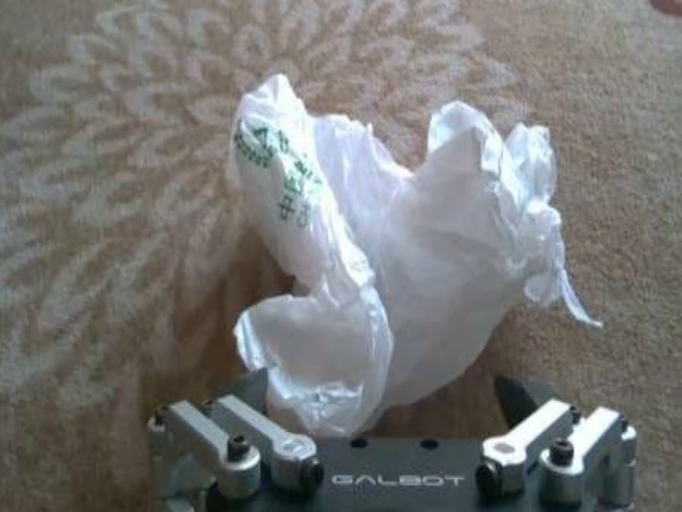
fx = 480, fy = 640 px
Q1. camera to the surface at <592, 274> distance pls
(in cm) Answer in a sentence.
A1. From the lens, the surface at <592, 274> is about 31.6 centimeters away.

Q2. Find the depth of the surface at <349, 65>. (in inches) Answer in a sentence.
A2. The distance from the camera to the surface at <349, 65> is 17.2 inches.

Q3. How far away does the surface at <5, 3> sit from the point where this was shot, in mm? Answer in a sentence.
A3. The camera sees the surface at <5, 3> at a depth of 519 millimeters.

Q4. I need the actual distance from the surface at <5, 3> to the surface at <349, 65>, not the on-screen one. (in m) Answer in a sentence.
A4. The direct distance between the surface at <5, 3> and the surface at <349, 65> works out to 0.386 meters.

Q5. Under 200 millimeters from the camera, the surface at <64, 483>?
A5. Nope

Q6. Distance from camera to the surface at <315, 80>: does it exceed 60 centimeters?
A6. Nope

